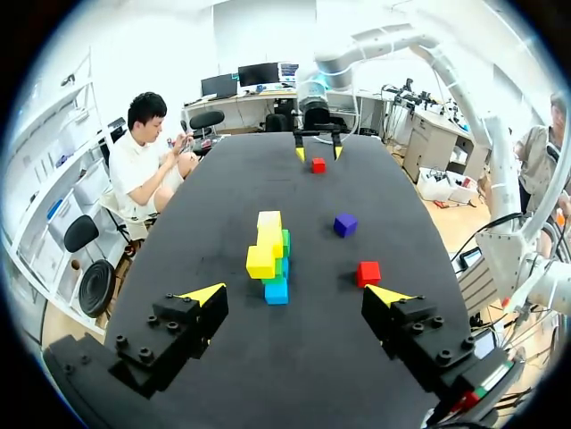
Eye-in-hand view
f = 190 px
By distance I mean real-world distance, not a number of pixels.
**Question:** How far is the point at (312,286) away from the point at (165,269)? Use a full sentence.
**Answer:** The direct distance between the point at (312,286) and the point at (165,269) works out to 27.9 cm.

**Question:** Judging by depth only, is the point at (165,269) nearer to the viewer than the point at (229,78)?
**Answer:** Yes

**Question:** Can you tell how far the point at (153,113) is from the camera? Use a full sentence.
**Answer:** Measured from the camera, the point at (153,113) is 60.4 cm away.

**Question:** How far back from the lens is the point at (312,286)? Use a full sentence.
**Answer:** Measured from the camera, the point at (312,286) is 28.0 cm away.

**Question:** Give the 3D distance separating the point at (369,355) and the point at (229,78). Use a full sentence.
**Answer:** distance from the point at (369,355) to the point at (229,78) is roughly 338.6 cm

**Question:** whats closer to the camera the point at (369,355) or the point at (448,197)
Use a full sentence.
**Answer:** Comparing the point at (369,355) with the point at (448,197), the nearer to the camera is the point at (369,355).

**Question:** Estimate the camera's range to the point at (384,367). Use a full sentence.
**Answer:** The range from the camera to the point at (384,367) is 17.7 cm.

